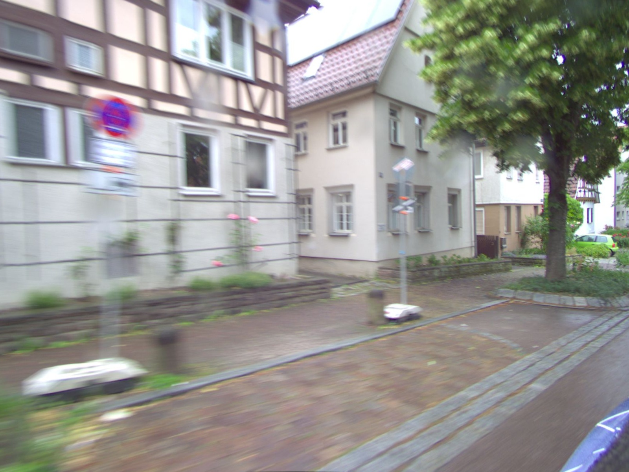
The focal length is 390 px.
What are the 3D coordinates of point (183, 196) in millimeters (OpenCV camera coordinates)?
(-2358, -678, 6895)

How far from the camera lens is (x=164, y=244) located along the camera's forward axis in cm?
663

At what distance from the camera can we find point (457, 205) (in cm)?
1544

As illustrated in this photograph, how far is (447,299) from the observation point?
27.9ft

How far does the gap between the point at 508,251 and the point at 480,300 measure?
39.1ft

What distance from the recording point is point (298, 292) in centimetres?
766

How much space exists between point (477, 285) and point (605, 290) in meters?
2.72

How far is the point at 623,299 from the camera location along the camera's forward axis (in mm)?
8477

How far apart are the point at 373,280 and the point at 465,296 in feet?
8.65

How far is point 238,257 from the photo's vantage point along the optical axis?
7.77 m

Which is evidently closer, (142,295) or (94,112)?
(94,112)

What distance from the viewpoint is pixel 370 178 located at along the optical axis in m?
11.3

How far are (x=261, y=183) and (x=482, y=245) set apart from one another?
13.8m

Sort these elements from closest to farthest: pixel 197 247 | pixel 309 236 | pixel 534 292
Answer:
1. pixel 197 247
2. pixel 534 292
3. pixel 309 236

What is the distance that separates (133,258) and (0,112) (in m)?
2.54

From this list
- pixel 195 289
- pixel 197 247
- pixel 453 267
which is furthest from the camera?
pixel 453 267

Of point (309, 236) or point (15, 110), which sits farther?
point (309, 236)

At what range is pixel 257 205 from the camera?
8.20 meters

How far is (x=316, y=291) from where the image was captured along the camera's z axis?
8.05 metres

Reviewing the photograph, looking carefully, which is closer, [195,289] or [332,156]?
[195,289]

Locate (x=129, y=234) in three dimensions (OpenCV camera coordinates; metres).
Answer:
(-2.98, -0.02, 6.16)

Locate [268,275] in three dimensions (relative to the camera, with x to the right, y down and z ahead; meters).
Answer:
(-0.87, 0.71, 7.38)

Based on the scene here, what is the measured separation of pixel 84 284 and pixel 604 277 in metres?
11.1
